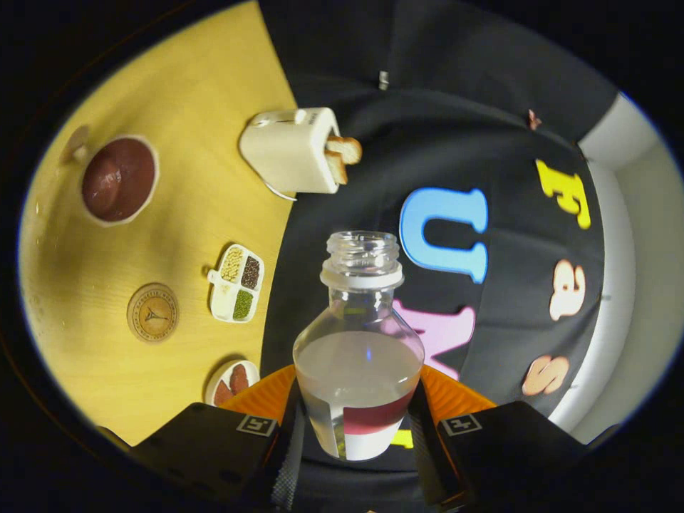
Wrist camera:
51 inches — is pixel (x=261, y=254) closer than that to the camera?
yes
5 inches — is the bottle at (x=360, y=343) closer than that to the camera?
yes
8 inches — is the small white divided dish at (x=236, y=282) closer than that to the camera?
no
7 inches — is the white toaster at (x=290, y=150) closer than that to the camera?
no
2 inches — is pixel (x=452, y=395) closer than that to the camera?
no
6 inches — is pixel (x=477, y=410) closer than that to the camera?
yes
